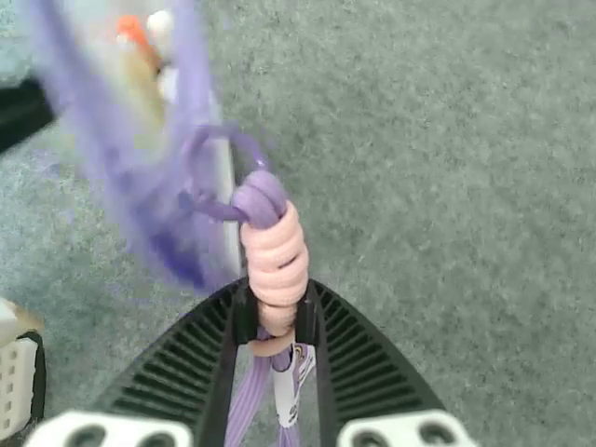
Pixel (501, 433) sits 29 cm from the camera.
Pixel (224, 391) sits 10 cm from the camera.
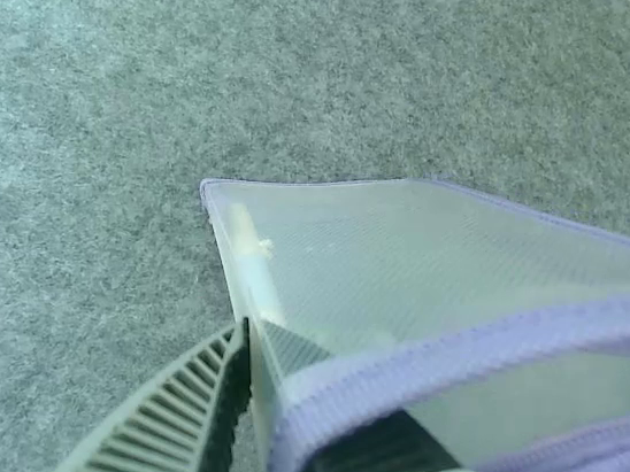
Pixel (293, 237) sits 23 cm from the camera.
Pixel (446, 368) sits 9 cm from the camera.
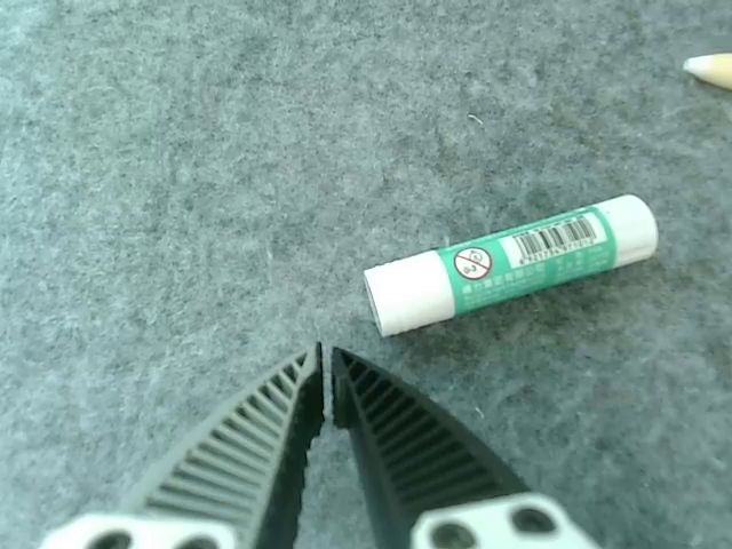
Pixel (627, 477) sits 14 cm from the camera.
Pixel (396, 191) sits 17 cm from the camera.
